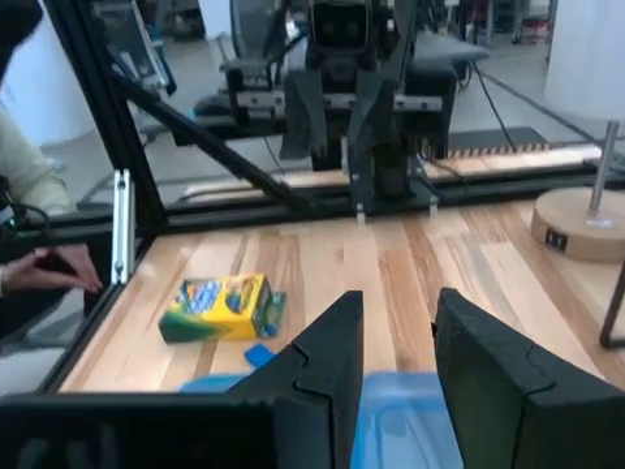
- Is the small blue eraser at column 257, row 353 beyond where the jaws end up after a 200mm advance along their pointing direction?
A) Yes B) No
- A
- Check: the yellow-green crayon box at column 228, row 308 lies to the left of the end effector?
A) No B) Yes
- B
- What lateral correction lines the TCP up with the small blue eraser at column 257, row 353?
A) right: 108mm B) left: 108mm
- B
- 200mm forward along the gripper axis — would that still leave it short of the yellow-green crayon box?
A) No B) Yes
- B
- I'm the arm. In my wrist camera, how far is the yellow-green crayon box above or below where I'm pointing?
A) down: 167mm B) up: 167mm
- A
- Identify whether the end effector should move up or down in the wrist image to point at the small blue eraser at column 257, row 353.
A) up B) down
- B
